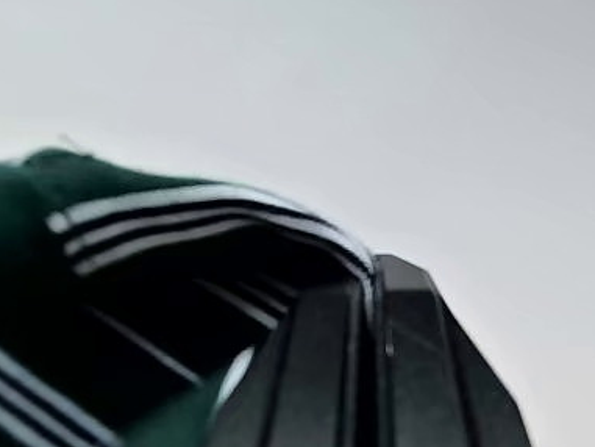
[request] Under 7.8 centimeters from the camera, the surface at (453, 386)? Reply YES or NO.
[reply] YES.
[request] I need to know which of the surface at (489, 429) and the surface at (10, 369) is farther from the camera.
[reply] The surface at (10, 369) sits farther back.
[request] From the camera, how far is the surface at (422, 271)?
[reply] The surface at (422, 271) sits about 7.8 centimeters away.
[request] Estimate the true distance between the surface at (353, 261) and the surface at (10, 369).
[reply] Close to 9.5 centimeters.
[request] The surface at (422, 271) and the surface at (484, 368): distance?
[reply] The distance is about 2.0 centimeters.
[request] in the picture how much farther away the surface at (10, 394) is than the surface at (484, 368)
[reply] 6.2 centimeters more distance.
